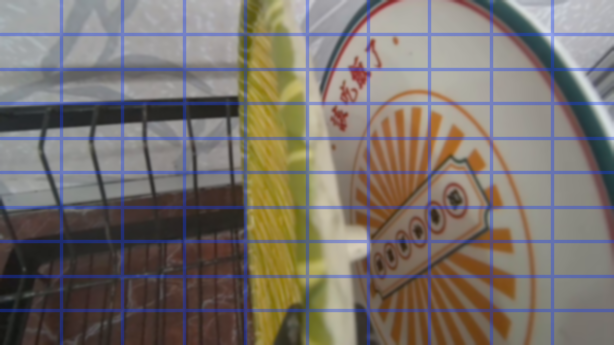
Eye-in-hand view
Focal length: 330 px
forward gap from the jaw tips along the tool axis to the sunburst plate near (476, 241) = 1.9 cm
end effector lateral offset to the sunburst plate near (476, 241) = right by 4.9 cm
